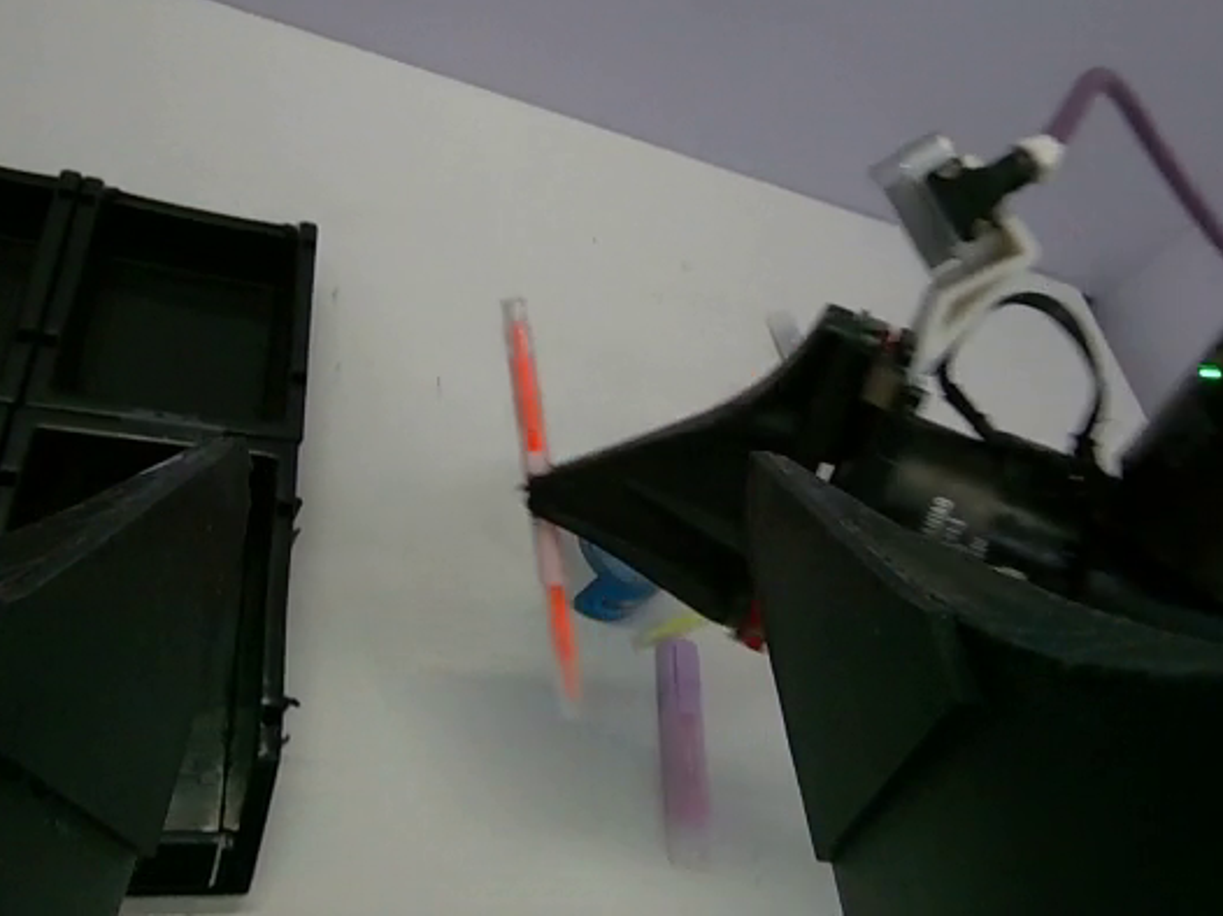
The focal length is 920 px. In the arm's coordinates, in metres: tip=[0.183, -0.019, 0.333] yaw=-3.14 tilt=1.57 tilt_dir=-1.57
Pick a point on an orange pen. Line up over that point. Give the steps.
Orange pen: pixel (524, 403)
Where the gripper would land: (224, 828)
Offset right in the picture ≈ 0.056 m
Offset up in the picture ≈ 0.113 m
Picture right, in the arm's axes = (cos(yaw), sin(yaw)) = (cos(-3.14), sin(-3.14)) = (-1.000, -0.002)
Picture up, in the arm's axes = (-sin(yaw), cos(yaw)) = (0.002, -1.000)
Move = offset right · picture right + offset up · picture up = 0.056 · (-1.000, -0.002) + 0.113 · (0.002, -1.000) = (-0.056, -0.113) m
Goal = tip + move = (0.183, -0.019) + (-0.056, -0.113) = (0.127, -0.132) m
Length of the move = √((-0.056)² + (-0.113)²) = 0.126 m
Lined up before the move (within 0.02 m)? 0.126 ≥ 0.02, so no
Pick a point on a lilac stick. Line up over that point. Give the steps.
Lilac stick: pixel (680, 693)
Where the gripper would land: (224, 828)
Offset right in the picture ≈ 0.232 m
Offset up in the picture ≈ 0.097 m
Picture right, in the arm's axes = (cos(yaw), sin(yaw)) = (cos(-3.14), sin(-3.14)) = (-1.000, -0.002)
Picture up, in the arm's axes = (-sin(yaw), cos(yaw)) = (0.002, -1.000)
Move = offset right · picture right + offset up · picture up = 0.232 · (-1.000, -0.002) + 0.097 · (0.002, -1.000) = (-0.232, -0.097) m
Goal = tip + move = (0.183, -0.019) + (-0.232, -0.097) = (-0.049, -0.116) m
Length of the move = √((-0.232)² + (-0.097)²) = 0.251 m
Lined up before the move (within 0.02 m)? 0.251 ≥ 0.02, so no
